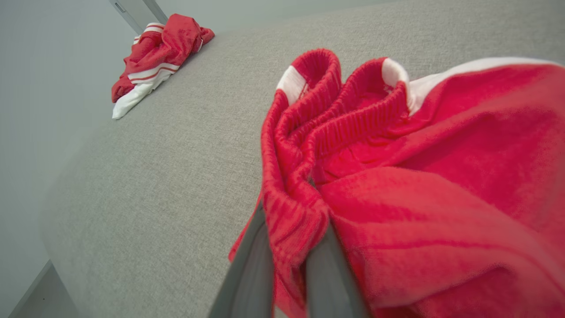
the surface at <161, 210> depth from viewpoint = 20.6 cm
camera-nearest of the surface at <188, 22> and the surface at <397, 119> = the surface at <397, 119>
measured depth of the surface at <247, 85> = 25.7 cm
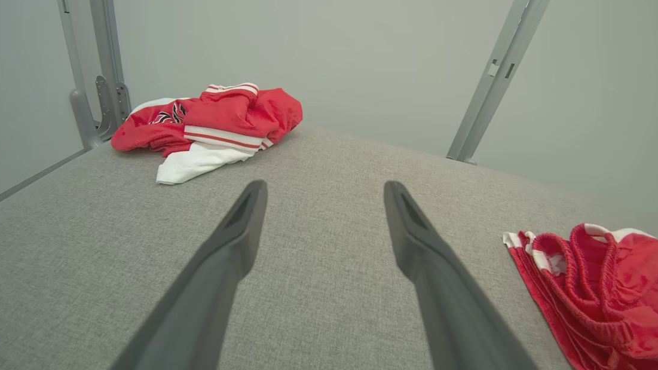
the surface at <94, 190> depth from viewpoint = 27.2 cm
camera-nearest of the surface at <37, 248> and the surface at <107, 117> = the surface at <37, 248>
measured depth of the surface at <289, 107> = 40.0 cm
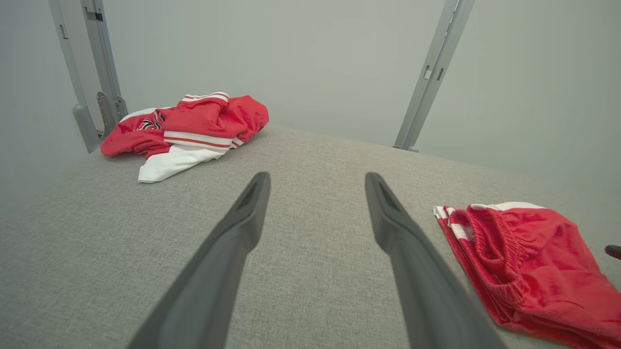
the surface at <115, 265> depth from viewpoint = 19.4 cm
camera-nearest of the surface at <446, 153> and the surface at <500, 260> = the surface at <500, 260>
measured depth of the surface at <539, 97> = 68.4 cm
